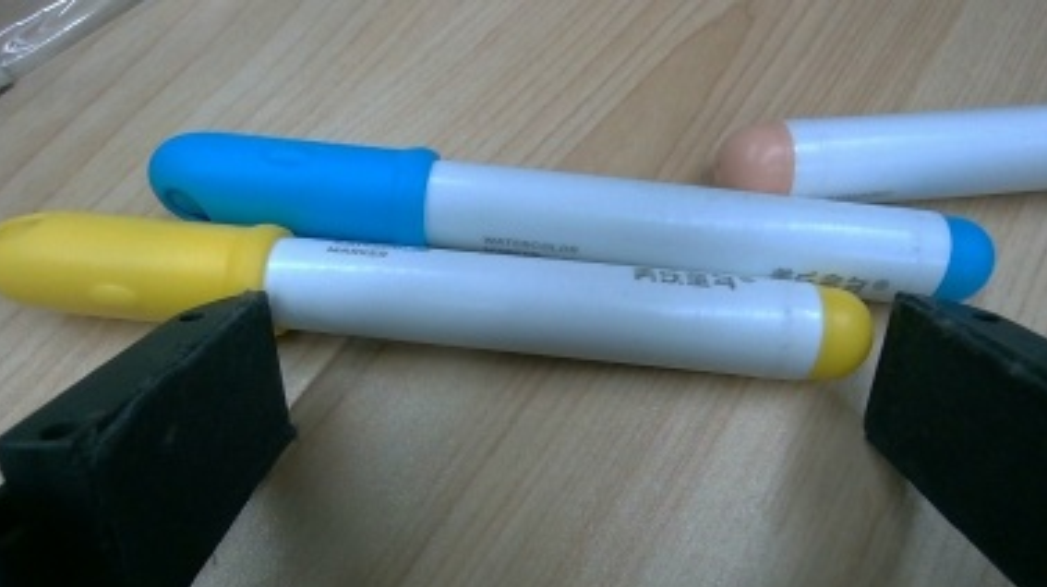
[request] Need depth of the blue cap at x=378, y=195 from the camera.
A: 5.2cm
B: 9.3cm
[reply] B
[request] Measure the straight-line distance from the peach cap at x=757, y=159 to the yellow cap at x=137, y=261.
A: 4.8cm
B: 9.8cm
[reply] B
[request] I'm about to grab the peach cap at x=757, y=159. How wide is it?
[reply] 1.2cm
